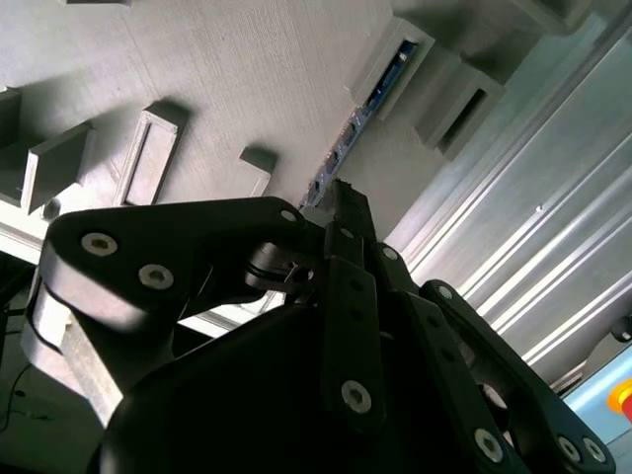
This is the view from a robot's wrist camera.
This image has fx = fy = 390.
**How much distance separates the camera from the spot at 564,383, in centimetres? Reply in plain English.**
The distance between the lens and the spot at 564,383 is 28.2 centimetres.

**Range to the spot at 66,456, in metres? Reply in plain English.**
The distance from the camera to the spot at 66,456 is 1.700 metres.

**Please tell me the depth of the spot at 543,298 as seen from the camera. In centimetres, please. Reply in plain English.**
Measured from the camera, the spot at 543,298 is 24.3 centimetres away.

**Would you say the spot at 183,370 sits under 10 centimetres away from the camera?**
Yes

